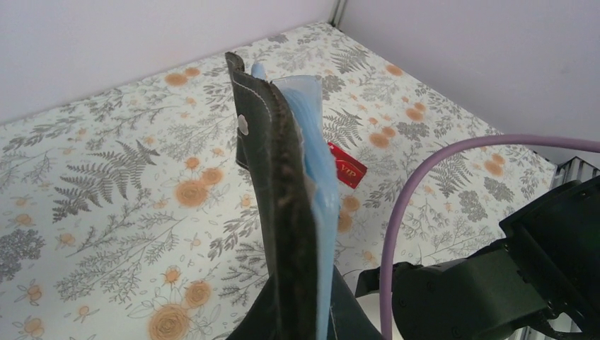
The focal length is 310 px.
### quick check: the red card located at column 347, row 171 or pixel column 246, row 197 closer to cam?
Pixel column 246, row 197

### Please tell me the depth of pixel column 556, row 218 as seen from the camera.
18.7 cm

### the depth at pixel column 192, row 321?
33.6 cm

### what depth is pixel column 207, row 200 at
43.6 cm

